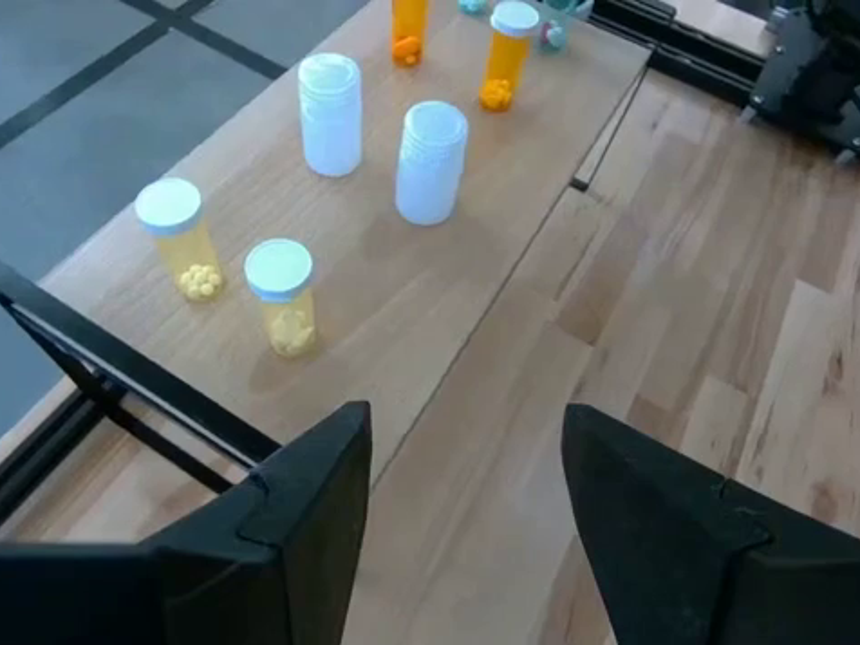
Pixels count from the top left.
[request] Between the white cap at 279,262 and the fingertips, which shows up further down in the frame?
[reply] In the frame, the fingertips appear further down.
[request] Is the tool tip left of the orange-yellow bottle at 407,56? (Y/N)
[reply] N
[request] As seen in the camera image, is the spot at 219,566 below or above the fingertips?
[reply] In the camera image, the spot at 219,566 is below the fingertips.
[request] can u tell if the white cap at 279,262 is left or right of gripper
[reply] Looks like left.
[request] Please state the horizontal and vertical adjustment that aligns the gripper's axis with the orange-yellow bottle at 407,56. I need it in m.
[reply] Move the gripper 0.023 m to the left and 0.095 m up.
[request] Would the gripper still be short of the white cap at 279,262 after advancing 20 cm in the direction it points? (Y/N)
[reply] N
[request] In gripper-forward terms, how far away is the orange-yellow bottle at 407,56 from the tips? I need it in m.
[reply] 0.338 m ahead.
